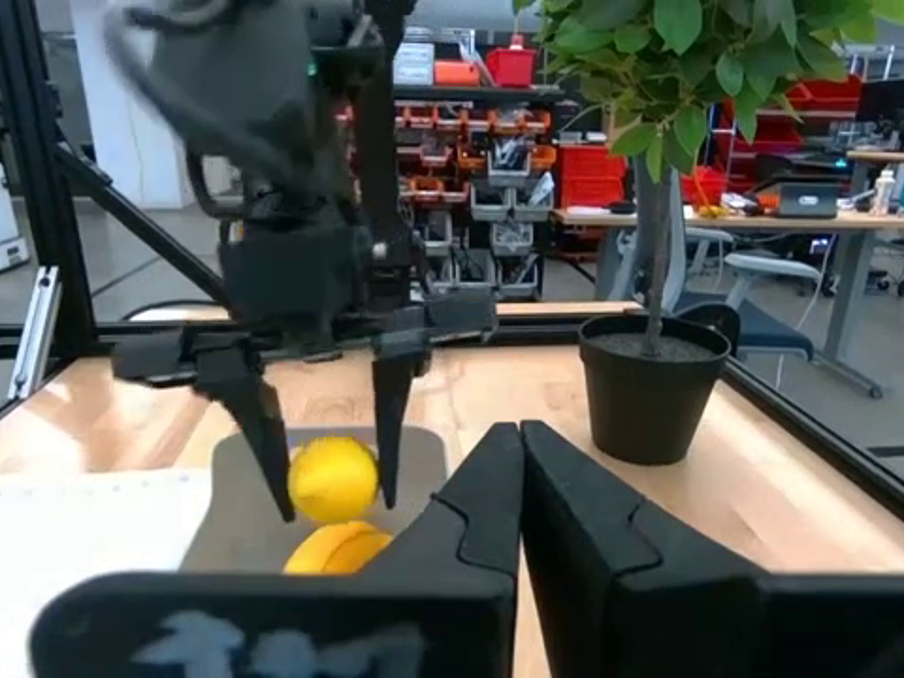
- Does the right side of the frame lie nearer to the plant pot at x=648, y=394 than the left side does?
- Yes.
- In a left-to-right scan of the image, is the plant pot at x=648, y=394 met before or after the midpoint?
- After.
